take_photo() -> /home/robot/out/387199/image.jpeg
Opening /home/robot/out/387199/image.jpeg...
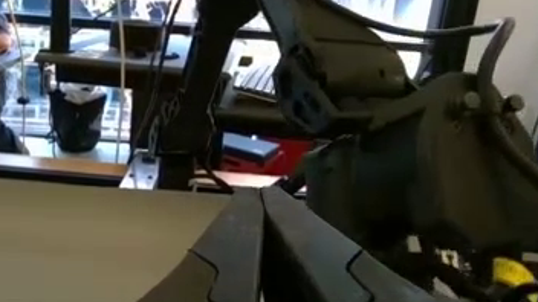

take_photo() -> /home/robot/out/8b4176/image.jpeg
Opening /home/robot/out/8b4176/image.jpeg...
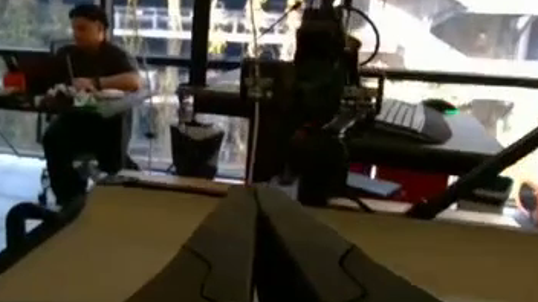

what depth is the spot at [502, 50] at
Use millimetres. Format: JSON {"result_mm": 3331}
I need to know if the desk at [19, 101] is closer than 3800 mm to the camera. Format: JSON {"result": true}
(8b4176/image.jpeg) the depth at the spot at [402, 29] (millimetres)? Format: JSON {"result_mm": 3344}
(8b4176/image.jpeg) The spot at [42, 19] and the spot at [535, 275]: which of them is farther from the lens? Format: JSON {"result": "spot at [42, 19]"}
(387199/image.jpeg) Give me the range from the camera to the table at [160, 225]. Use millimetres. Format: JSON {"result_mm": 680}
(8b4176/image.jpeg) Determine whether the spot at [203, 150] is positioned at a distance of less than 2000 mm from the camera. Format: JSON {"result": false}
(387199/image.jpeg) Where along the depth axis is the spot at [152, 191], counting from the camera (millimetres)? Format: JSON {"result_mm": 747}
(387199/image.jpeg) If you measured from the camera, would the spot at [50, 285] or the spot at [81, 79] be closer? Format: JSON {"result": "spot at [50, 285]"}
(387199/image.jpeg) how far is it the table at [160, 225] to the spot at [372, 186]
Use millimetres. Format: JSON {"result_mm": 474}
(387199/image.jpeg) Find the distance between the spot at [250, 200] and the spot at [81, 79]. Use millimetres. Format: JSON {"result_mm": 1100}
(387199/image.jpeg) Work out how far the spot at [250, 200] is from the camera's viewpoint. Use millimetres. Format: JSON {"result_mm": 98}
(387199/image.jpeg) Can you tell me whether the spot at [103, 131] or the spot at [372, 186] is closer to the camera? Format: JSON {"result": "spot at [372, 186]"}
